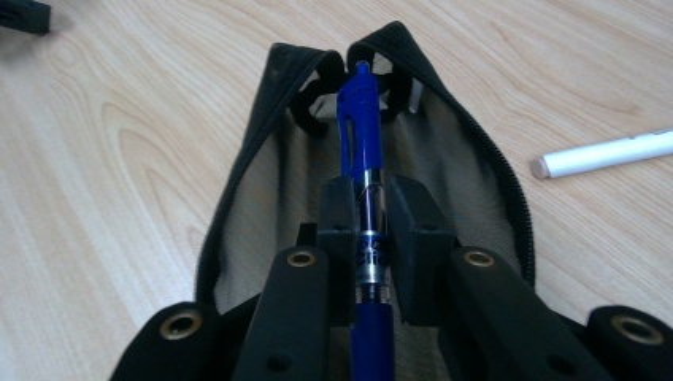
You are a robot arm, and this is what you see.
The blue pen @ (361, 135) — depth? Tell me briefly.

Depth: 0.12 m.

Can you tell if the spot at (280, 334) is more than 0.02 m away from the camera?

yes

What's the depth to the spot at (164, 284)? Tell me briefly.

The spot at (164, 284) sits about 0.17 m away.

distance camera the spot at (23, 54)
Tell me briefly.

About 0.26 m.

